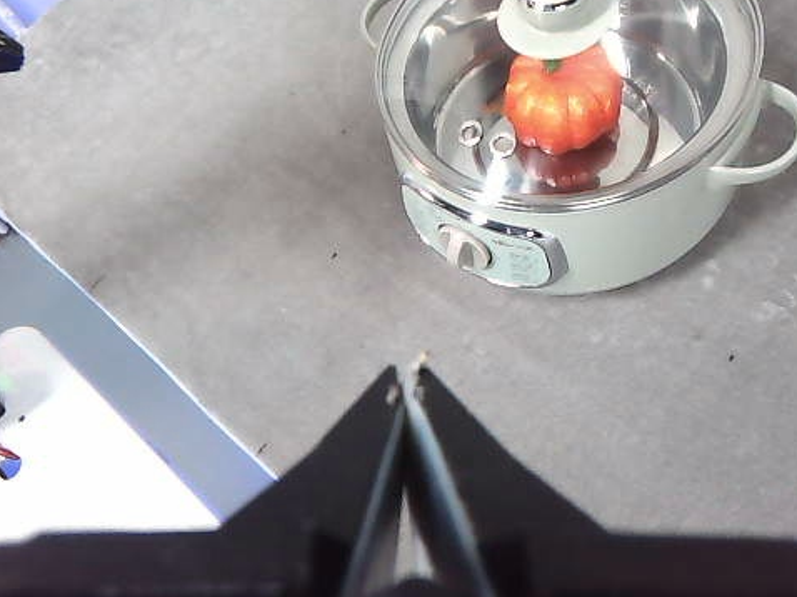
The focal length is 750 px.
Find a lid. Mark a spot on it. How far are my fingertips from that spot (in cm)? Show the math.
Where the fingertips would meet: pixel (406, 384), depth: about 13.4 cm
Lid: pixel (632, 90), depth: about 56.1 cm
Forward = object depth - fingertip depth = 56.1 - 13.4 = 42.7 cm
Right of the fingertips: about 16.8 cm
Down from the fingertips: about -13.7 cm
Straight-line distance = sqrt(forward^2 + right^2 + down^2) = sqrt(42.7^2 + 16.8^2 + (-13.7)^2) = 47.9 cm
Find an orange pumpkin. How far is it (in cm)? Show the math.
Position in the image: (562, 100)
Opposite edges: (504, 109), (621, 93)
Apparent size = sqrt((621 - 504)^2 + (109 - 93)^2) = 118 px
Actual size: about 7.9 cm
Depth = focal length * actual size / apparent size = 750 * 7.9 / 118 = 50.2 cm
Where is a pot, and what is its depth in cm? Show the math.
Position in the image: (596, 217)
Opposite edges: (401, 181), (760, 16)
Apparent size = sqrt((760 - 401)^2 + (181 - 16)^2) = 395 px
Actual size: about 23.6 cm
Depth = focal length * actual size / apparent size = 750 * 23.6 / 395 = 44.8 cm
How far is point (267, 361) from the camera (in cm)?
56.9
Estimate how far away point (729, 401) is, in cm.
48.5
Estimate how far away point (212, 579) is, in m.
0.05
